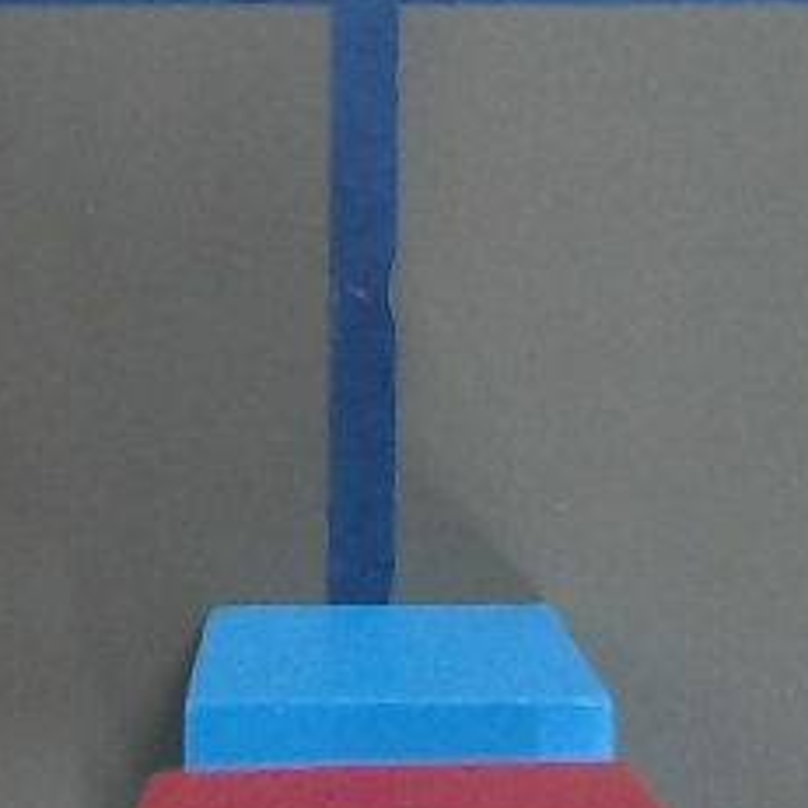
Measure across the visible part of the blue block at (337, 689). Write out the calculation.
Physical size ≈ 5.0 cm
Edge pixels: (187, 689), (606, 689)
Apparent size = 606 − 187 = 419 px
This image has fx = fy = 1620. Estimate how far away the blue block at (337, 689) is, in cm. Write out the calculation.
Depth = focal length × physical size ÷ apparent size = 1620 × 5.0 ÷ 419 = 19.3 cm
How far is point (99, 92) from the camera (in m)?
0.237
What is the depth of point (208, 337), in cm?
23.8
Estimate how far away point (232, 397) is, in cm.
23.8
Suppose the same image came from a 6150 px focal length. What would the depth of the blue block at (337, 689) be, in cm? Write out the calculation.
Depth = focal length × physical size ÷ apparent size = 6150 × 5.0 ÷ 419 = 73.4 cm
